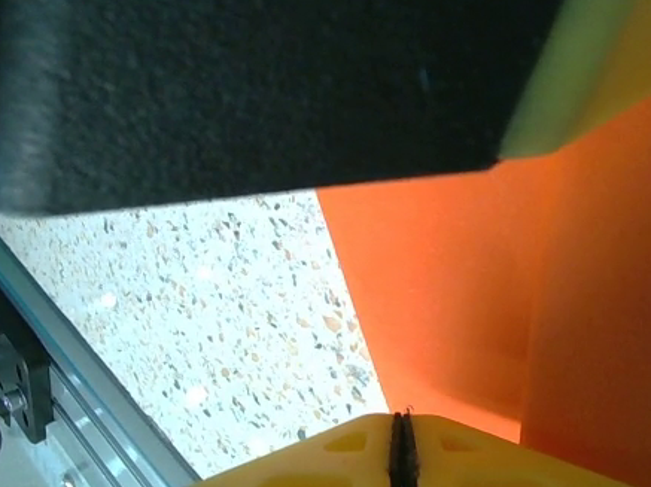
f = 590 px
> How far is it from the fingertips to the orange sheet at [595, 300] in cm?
4 centimeters
